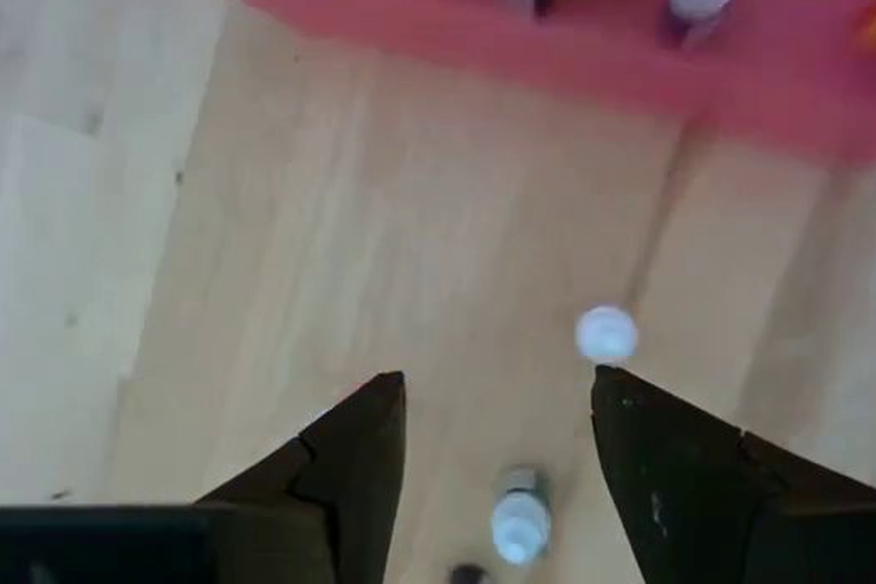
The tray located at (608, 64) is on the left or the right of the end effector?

Right

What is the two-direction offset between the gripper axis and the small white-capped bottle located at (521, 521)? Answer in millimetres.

16 mm to the right, 81 mm down

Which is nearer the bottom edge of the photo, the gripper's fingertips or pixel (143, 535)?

Pixel (143, 535)

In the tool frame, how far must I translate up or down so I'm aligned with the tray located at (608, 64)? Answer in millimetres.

64 mm up

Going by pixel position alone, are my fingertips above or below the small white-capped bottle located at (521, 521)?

Above

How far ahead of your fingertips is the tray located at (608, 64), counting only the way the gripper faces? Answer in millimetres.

113 mm

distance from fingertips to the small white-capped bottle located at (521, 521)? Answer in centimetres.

10 cm

